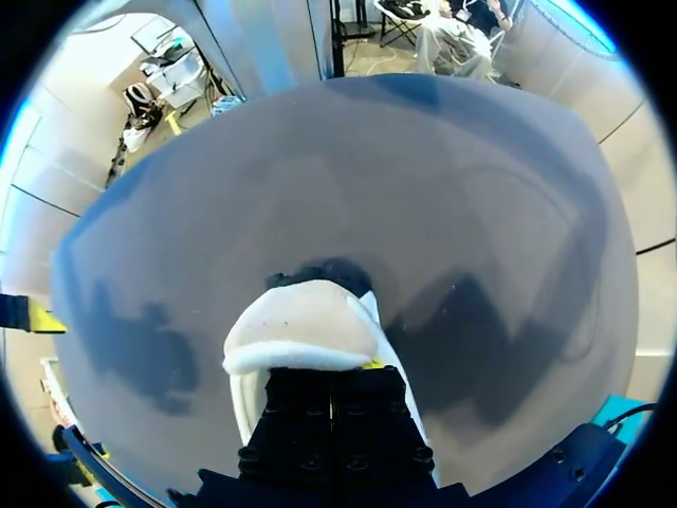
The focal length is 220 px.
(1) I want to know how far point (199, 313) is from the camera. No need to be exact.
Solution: about 18cm
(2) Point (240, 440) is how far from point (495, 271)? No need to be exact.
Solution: about 30cm
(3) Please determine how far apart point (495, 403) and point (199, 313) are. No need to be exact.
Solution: about 31cm
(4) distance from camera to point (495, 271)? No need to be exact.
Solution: about 17cm
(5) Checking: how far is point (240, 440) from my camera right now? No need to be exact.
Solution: about 15cm
